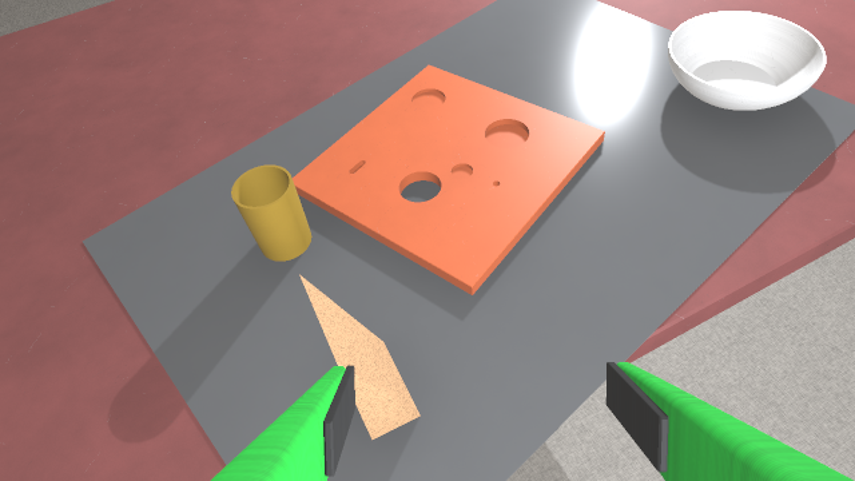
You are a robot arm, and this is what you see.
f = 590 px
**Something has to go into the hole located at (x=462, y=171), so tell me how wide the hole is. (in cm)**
2

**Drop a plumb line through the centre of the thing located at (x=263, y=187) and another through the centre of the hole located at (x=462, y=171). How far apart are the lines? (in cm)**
15

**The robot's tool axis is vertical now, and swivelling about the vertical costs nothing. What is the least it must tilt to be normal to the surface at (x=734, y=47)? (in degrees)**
42

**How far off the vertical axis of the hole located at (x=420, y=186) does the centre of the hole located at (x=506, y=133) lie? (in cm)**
9

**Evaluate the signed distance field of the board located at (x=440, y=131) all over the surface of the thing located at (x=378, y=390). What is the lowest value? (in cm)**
7

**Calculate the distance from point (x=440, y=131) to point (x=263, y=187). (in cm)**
16

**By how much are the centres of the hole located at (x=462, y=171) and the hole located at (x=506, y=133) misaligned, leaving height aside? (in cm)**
6

